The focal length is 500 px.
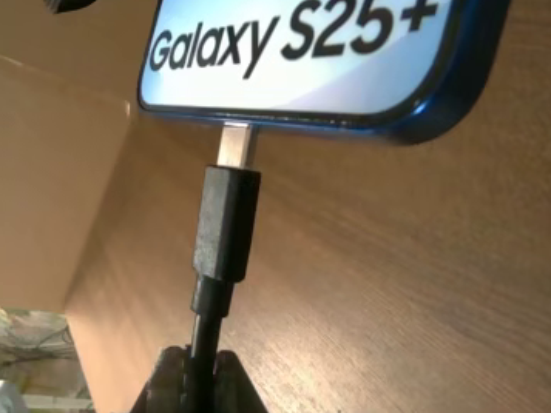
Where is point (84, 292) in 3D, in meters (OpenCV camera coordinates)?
(-0.317, 0.142, 0.799)

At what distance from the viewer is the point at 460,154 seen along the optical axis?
0.337 metres

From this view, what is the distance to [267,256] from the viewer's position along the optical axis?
46.1 centimetres

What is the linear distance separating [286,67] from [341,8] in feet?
0.035

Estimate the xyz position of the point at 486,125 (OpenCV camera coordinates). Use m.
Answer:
(0.130, -0.051, 0.329)

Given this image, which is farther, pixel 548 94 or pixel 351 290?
pixel 351 290

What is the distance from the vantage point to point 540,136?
30.2cm

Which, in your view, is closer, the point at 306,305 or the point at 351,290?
the point at 351,290

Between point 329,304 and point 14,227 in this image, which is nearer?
point 329,304

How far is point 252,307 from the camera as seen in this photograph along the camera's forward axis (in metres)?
0.458

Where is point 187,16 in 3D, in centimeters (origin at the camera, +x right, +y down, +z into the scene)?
(-1.7, -3.7, 9.4)

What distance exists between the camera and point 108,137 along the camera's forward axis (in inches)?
32.06

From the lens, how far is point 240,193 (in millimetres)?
84

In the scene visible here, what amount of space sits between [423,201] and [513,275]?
76mm

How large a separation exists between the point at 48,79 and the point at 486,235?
0.676 meters

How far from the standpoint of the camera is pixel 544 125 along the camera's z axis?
302mm

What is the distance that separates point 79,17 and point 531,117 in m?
0.664

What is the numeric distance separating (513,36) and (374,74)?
31.6 centimetres

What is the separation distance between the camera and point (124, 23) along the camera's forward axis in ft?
2.527

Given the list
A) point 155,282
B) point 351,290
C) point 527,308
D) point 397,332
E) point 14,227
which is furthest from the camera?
point 14,227

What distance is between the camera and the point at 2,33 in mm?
686

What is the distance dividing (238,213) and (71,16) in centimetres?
77.2

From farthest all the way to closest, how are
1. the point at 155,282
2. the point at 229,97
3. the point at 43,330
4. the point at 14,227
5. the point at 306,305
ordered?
the point at 43,330 > the point at 14,227 > the point at 155,282 > the point at 306,305 > the point at 229,97
